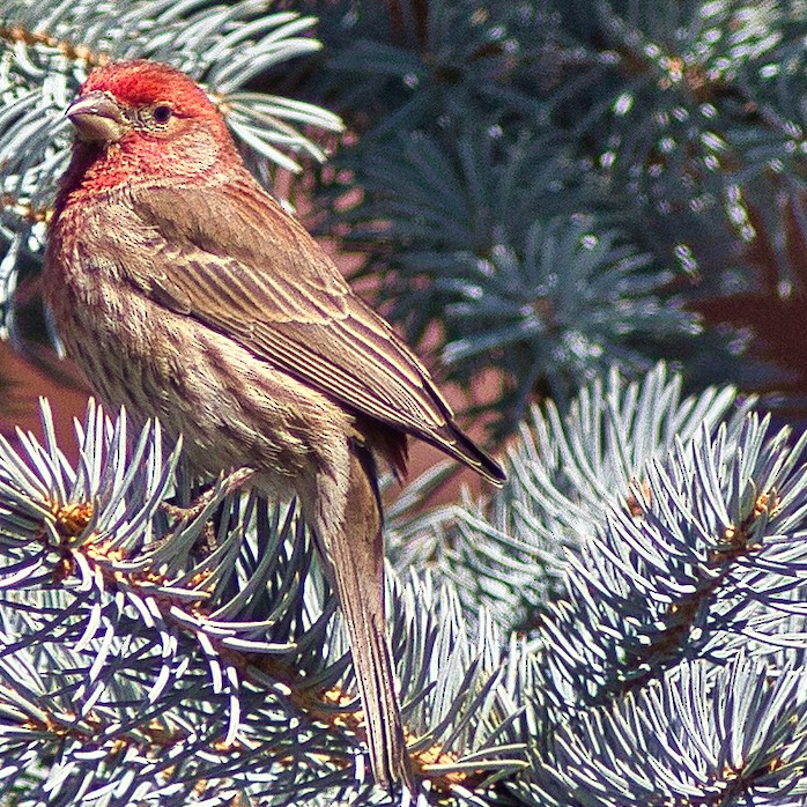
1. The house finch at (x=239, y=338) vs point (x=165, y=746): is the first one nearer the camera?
no
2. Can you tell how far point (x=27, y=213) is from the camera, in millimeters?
386mm
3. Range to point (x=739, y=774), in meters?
0.293m
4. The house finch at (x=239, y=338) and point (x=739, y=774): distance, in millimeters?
147mm
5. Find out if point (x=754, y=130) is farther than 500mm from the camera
no
